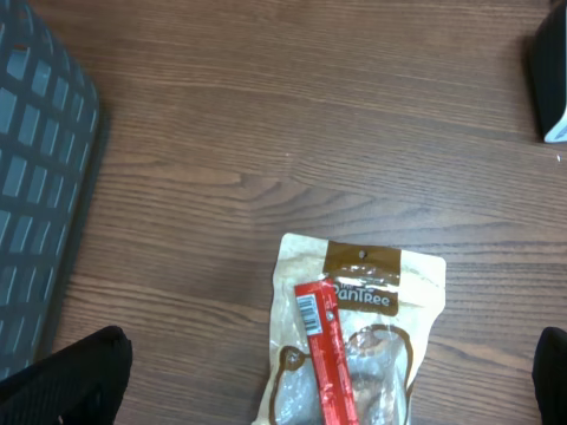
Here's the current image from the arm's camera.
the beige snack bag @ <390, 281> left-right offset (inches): right: 2
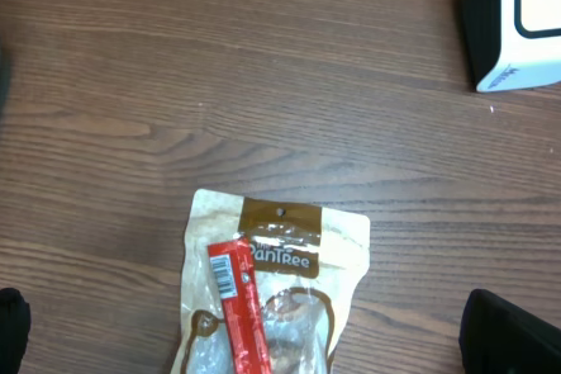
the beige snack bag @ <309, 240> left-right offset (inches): right: 2
